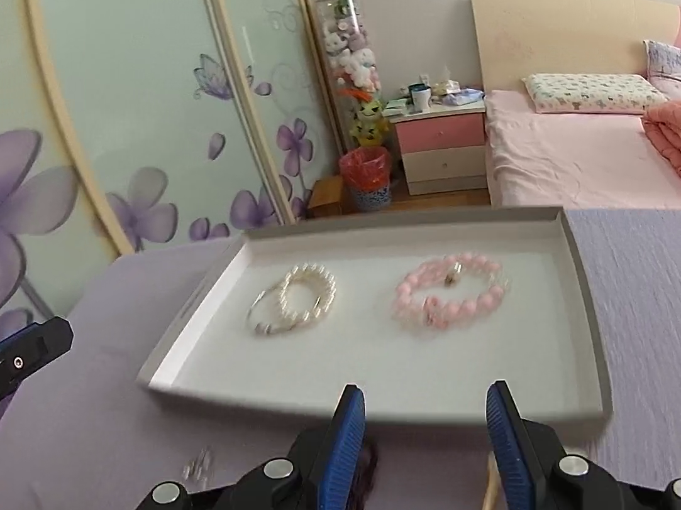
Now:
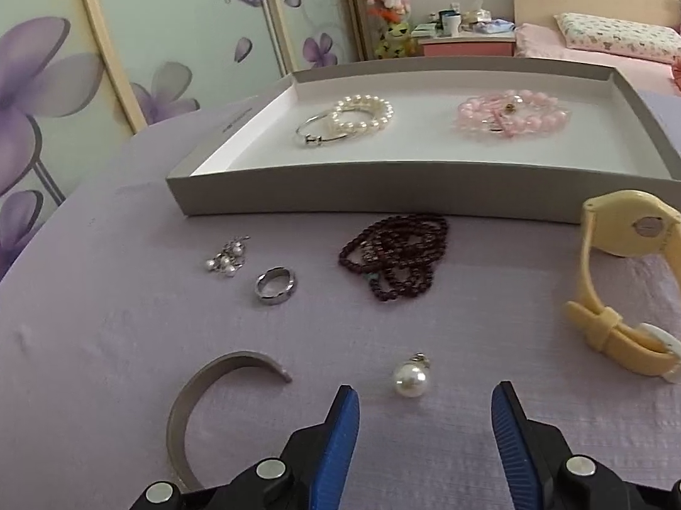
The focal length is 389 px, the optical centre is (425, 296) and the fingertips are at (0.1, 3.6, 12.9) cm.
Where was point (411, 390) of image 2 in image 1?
out of view
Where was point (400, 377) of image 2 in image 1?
out of view
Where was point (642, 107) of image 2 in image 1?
[584, 273]
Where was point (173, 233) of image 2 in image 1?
[154, 425]
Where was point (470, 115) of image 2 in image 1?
[408, 299]
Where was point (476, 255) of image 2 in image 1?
[403, 484]
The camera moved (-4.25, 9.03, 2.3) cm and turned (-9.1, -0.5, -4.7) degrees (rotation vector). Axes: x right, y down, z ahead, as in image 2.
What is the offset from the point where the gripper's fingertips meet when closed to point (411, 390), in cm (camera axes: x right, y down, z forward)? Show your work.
Same point in image 1: out of view, so can't triangulate
Estimated depth ≈ 13.5 cm
Right of the camera = (x − centre x) × depth / focal length = (411 − 425) × 13.5 / 389 = -0.5 cm
Down from the camera = (y − centre y) × depth / focal length = (390 − 296) × 13.5 / 389 = 3.3 cm
From the fingertips = (right, down, depth) − fingertips = (-0.5, 3.3, 13.5) − (0.1, 3.6, 12.9) = (-0.6, -0.3, 0.6) cm
Between the fingers? maybe
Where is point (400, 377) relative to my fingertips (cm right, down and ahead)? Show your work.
Same point in image 1: out of view, so can't triangulate
Estimated depth ≈ 13.5 cm
Right of the camera = (x − centre x) × depth / focal length = (400 − 425) × 13.5 / 389 = -0.9 cm
Down from the camera = (y − centre y) × depth / focal length = (377 − 296) × 13.5 / 389 = 2.8 cm
From the fingertips = (right, down, depth) − fingertips = (-0.9, 2.8, 13.5) − (0.1, 3.6, 12.9) = (-1.0, -0.8, 0.6) cm
Between the fingers? maybe
